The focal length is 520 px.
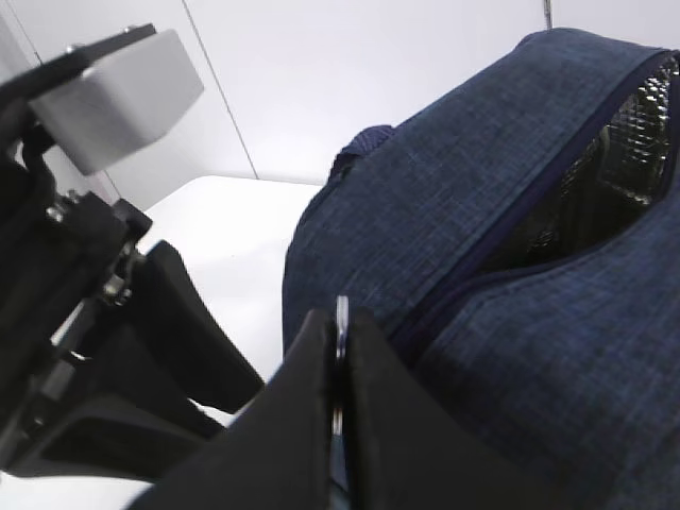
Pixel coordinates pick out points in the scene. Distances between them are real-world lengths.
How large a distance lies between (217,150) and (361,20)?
0.357 m

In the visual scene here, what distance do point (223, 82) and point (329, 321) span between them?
1.901 ft

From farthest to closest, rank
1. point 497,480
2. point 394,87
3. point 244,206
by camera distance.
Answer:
point 244,206, point 394,87, point 497,480

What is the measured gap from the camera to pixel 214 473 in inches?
2.45

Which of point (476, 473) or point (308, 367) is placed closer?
point (476, 473)

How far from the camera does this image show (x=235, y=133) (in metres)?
0.693

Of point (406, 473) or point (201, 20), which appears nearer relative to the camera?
point (406, 473)

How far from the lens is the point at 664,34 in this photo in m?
0.332

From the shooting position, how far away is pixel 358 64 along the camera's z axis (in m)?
0.491

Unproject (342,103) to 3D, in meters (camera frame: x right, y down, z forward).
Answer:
(0.000, -0.136, 0.536)

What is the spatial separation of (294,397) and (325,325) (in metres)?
0.026

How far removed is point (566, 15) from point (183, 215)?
55.0cm

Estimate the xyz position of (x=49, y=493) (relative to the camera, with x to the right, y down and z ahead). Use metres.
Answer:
(-0.214, 0.188, 0.384)

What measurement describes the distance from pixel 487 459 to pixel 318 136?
547mm

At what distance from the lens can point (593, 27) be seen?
0.352m

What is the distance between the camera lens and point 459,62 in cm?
42.6

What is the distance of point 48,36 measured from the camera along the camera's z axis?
85.8cm

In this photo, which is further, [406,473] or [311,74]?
[311,74]

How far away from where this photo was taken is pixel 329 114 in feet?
1.831

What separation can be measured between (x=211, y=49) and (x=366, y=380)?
595 millimetres

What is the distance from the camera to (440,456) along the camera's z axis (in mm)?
66

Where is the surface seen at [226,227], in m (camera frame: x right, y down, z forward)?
(-0.145, -0.010, 0.653)

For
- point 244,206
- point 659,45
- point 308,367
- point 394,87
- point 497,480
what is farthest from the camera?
point 244,206
